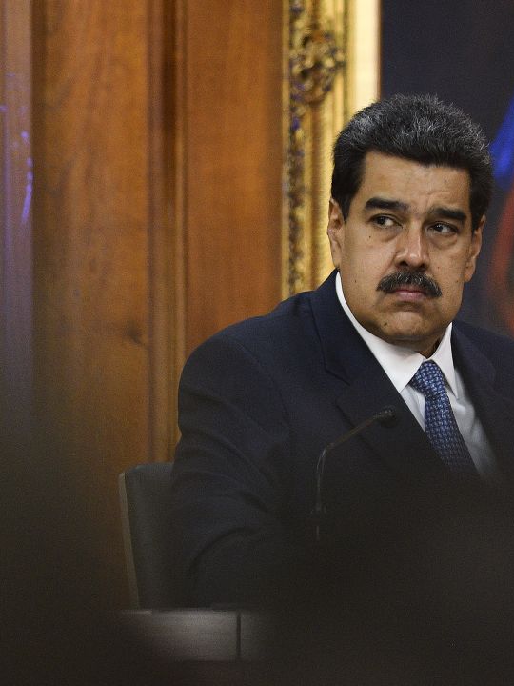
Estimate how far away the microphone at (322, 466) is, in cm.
711.8
